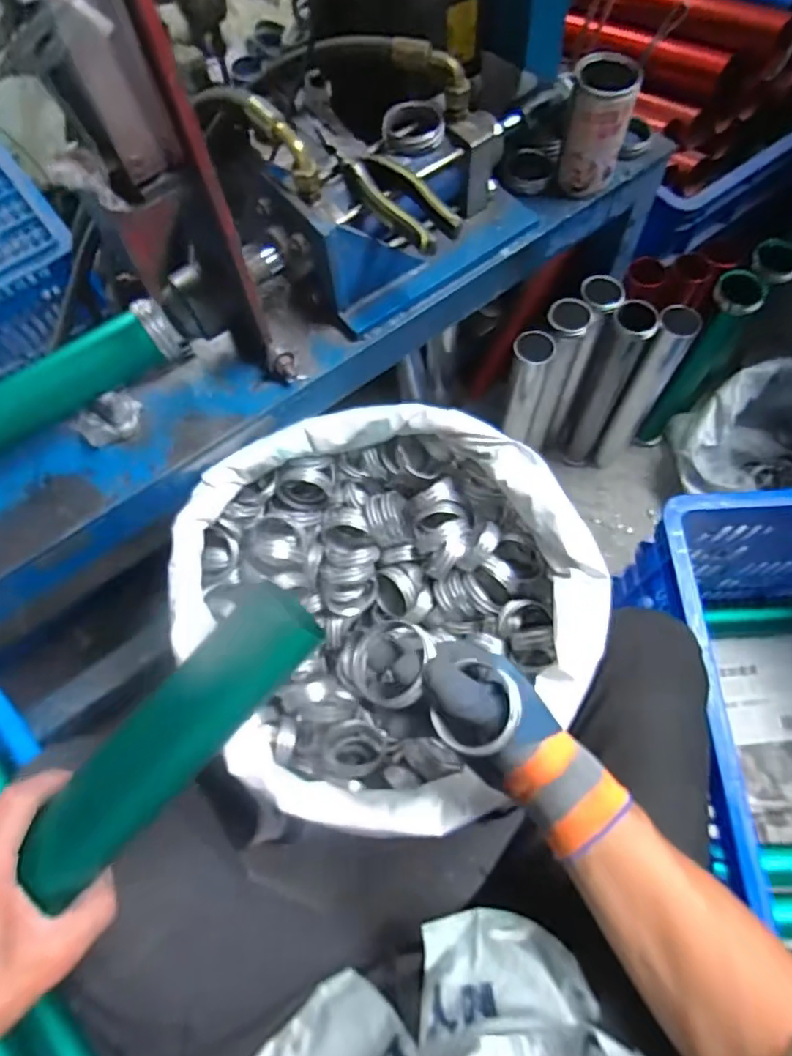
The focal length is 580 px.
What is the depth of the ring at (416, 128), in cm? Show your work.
Opposite edges: (381, 129), (444, 129)
True span parallel to the image plane ≈ 6.3 cm
Span in pixels = 444 - 381 = 63 px
Distance from the camera = focal length · true span / span in pixels = 580 · 6.3 / 63 = 58.0 cm
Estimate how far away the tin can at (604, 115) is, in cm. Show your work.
Opposite edges: (611, 52), (587, 196)
True span parallel to the image plane ≈ 15.7 cm
Span in pixels = √((611 - 587)² + (196 - 52)²) = 146 px
Distance from the camera = focal length · true span / span in pixels = 580 · 15.7 / 146 = 62.4 cm
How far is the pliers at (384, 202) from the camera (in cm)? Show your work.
Opposite edges: (323, 137), (435, 245)
True span parallel to the image plane ≈ 14.6 cm
Span in pixels = √((435 - 323)² + (245 - 137)²) = 156 px
Distance from the camera = focal length · true span / span in pixels = 580 · 14.6 / 156 = 54.3 cm
